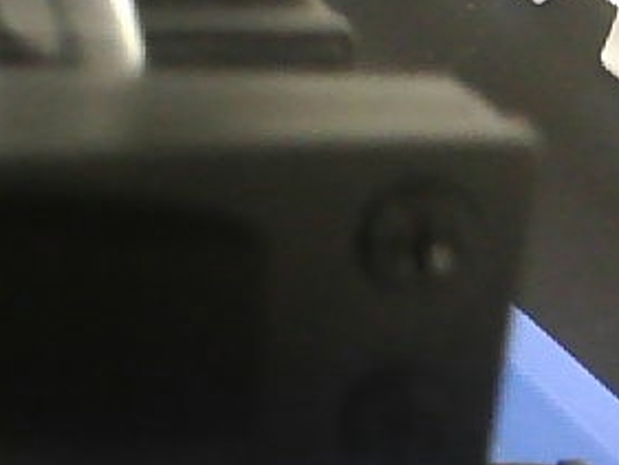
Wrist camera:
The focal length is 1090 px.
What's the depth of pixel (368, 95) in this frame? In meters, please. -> Maybe 0.062 meters.
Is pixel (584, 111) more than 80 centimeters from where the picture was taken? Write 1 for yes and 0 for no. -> 0
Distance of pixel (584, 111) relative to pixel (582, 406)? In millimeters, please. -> It comes to 119 millimeters.
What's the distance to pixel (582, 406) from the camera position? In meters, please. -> Approximately 0.305 meters.
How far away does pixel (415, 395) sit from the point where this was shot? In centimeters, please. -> The camera is 6.5 centimeters from pixel (415, 395).
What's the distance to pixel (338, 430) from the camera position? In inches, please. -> Pixel (338, 430) sits about 2.5 inches away.
